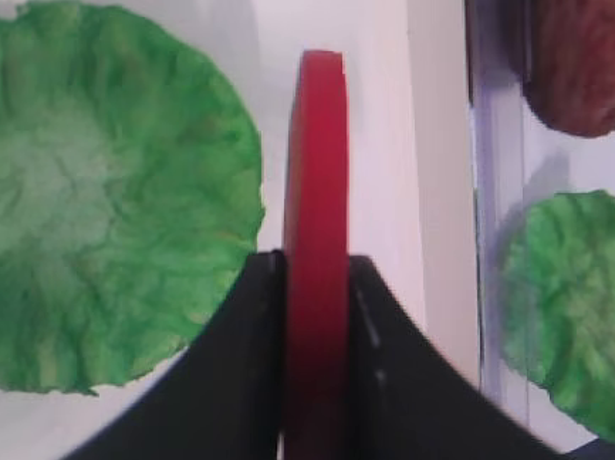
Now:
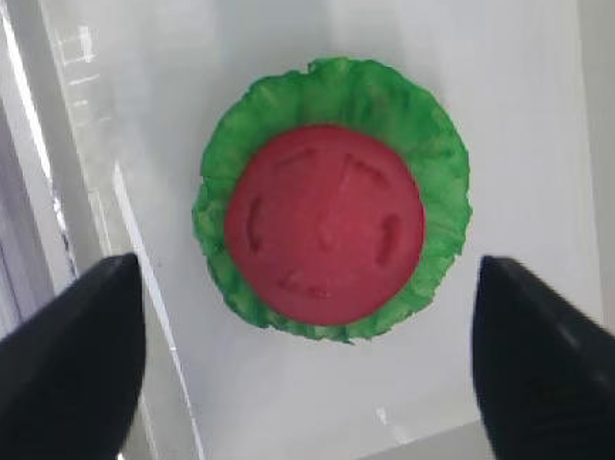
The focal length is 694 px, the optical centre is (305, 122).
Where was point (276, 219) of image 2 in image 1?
out of view
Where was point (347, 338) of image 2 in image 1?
[88, 387]
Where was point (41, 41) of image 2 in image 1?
out of view
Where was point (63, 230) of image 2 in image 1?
out of view
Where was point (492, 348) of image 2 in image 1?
on the gripper
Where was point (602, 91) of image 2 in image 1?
[432, 61]
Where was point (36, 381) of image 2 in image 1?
on the gripper
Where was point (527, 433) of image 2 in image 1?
on the gripper
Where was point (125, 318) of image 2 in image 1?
on the gripper
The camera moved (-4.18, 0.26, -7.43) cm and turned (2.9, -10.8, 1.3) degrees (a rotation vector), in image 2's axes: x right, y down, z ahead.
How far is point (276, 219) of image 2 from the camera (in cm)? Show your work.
In image 1: out of view, so can't triangulate
Depth ≈ 27.8 cm
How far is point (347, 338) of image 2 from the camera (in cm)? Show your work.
In image 1: (88, 387)
Lens distortion: small
With the camera's turn undone = (88, 387) rotated by (-2.9, 10.8, -1.3) degrees = (228, 420)
Disparity in x = 228 - 347 = -119 px
Pixels from centre = 228 - 305 = -77 px
Depth = (focal length · move right - pixels from centre · move ahead) / disparity = (694 · (-4.18) - (-77) · (-7.43)) / (-119) = (-2900.92 - 572.11) / (-119) = -3473.03 / (-119) = 29.2 cm
